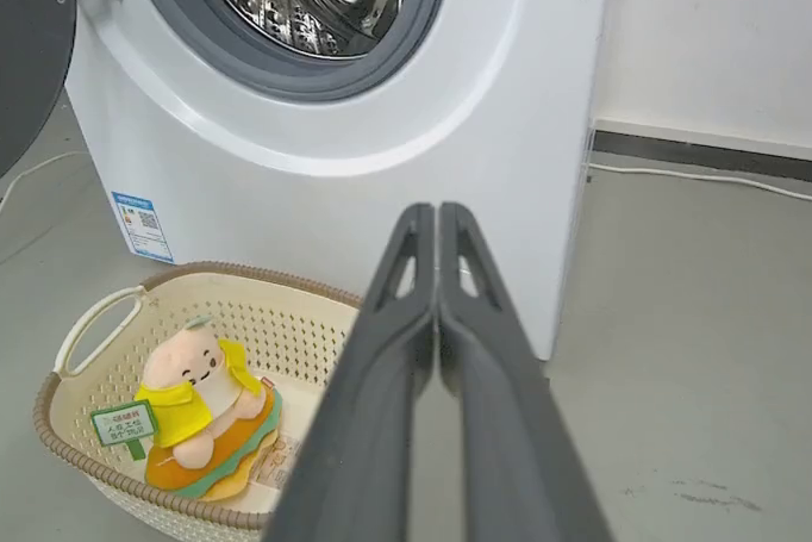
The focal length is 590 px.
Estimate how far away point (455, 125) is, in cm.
54.5
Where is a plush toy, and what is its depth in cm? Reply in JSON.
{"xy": [216, 407], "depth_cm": 54.5}
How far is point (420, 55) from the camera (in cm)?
53.7
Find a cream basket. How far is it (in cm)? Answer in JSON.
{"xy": [279, 312], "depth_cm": 64.7}
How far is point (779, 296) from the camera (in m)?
0.800
